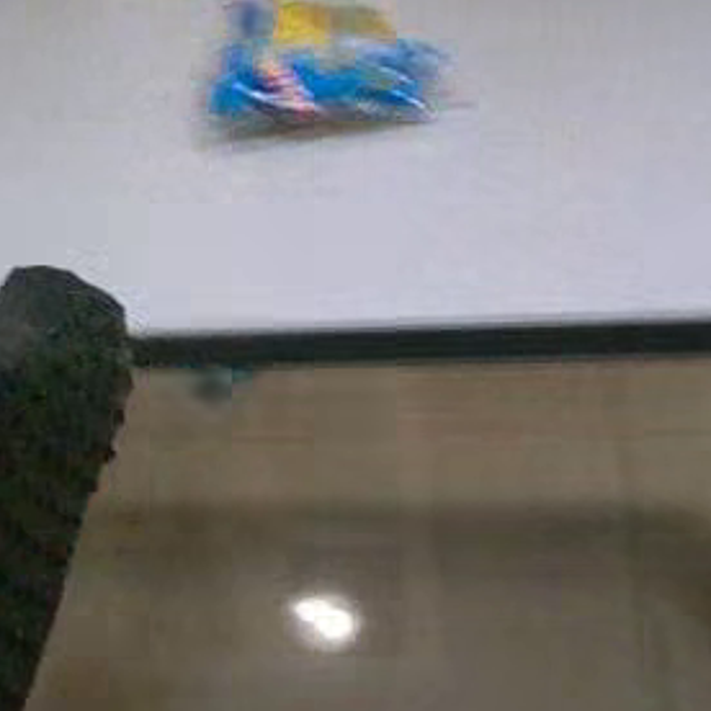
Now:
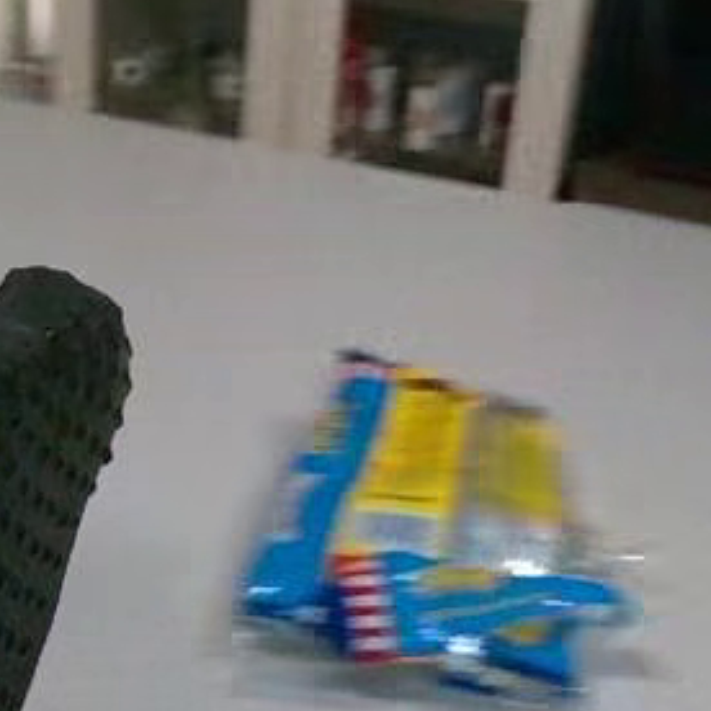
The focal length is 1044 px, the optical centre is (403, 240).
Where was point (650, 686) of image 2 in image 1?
[475, 107]
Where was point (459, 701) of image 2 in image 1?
[355, 135]
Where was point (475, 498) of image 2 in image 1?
[342, 33]
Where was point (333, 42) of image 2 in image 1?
out of view
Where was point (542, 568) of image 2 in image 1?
[390, 49]
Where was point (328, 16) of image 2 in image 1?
out of view
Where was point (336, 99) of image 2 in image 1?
out of view
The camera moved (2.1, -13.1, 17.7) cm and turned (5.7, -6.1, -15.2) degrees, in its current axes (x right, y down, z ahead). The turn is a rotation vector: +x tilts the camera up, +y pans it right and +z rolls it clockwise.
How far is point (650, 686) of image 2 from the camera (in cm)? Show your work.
Match in image 1: (475, 107)
Lens distortion: small
Without the rotation = (475, 107) rotated by (-5.7, 6.1, 15.2) degrees = (605, 248)
Shift in y = 248 - 686 = -438 px
Pixels from centre = 248 - 240 = 8 px
Depth = (focal length * move down - pixels from centre * move ahead) / shift = (1044 * (-13.1) - 8 * 17.7) / (-438) = (-13676.4 - 141.6) / (-438) = -13818 / (-438) = 31.5 cm
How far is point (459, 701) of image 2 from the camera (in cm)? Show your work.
Match in image 1: (355, 135)
Lens distortion: small
Without the rotation = (355, 135) rotated by (-5.7, 6.1, 15.2) degrees = (480, 244)
Shift in y = 244 - 701 = -457 px
Pixels from centre = 244 - 240 = 4 px
Depth = (focal length * move down - pixels from centre * move ahead) / shift = (1044 * (-13.1) - 4 * 17.7) / (-457) = (-13676.4 - 70.8) / (-457) = -13747.2 / (-457) = 30.1 cm
